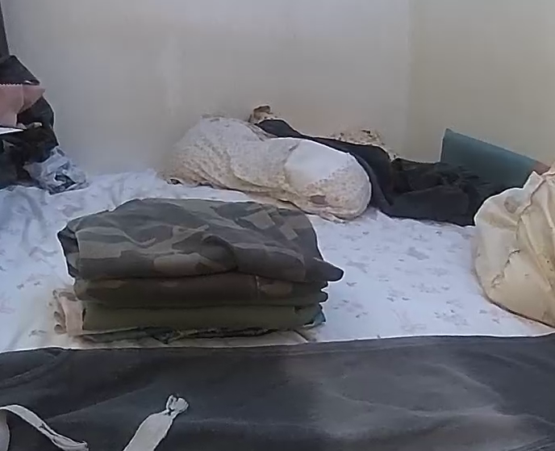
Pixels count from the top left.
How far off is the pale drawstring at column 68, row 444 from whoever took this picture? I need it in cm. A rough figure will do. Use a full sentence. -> The pale drawstring at column 68, row 444 has a depth from the camera of 35 cm.
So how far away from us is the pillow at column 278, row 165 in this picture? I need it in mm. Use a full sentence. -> The pillow at column 278, row 165 has a depth from the camera of 1284 mm.
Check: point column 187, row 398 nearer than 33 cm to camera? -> no
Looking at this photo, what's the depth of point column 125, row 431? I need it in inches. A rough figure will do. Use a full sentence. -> From the lens, point column 125, row 431 is about 15 in away.
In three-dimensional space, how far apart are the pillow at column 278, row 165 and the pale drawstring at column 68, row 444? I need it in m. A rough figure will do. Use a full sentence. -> In the real scene, the pillow at column 278, row 165 and the pale drawstring at column 68, row 444 are separated by 1.00 m, point to point.
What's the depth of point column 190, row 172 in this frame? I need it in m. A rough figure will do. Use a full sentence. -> From the viewpoint of this photo, point column 190, row 172 is 1.35 m away.
